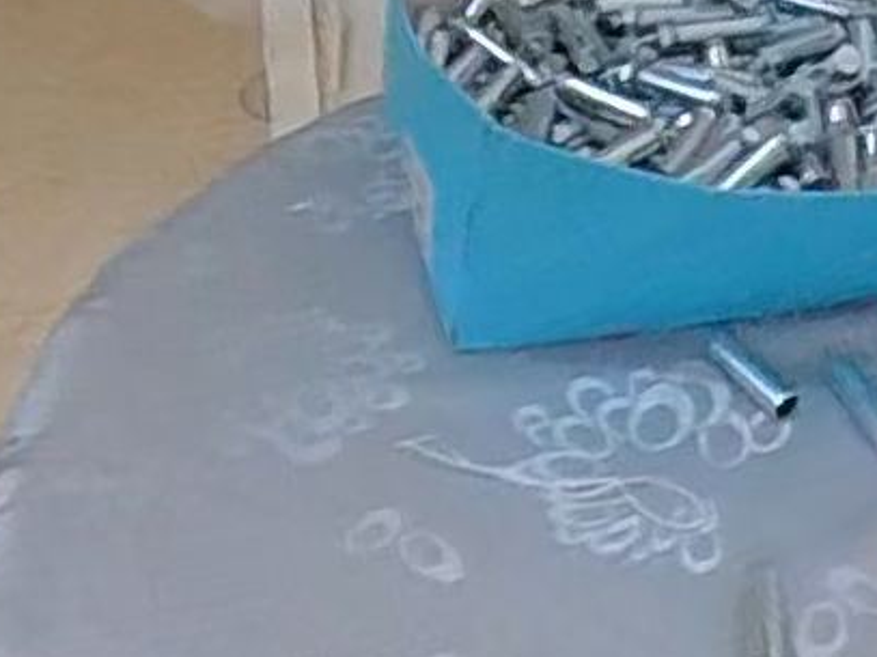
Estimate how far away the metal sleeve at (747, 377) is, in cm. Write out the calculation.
Endpoints: (711, 340), (792, 413)
Real span ≈ 3.9 cm
Apparent span = √((792 − 711)² + (413 − 340)²) = 109 px
Focal length ≈ 1440 px
Depth = focal length × real span ÷ apparent span = 1440 × 3.9 ÷ 109 = 51.5 cm
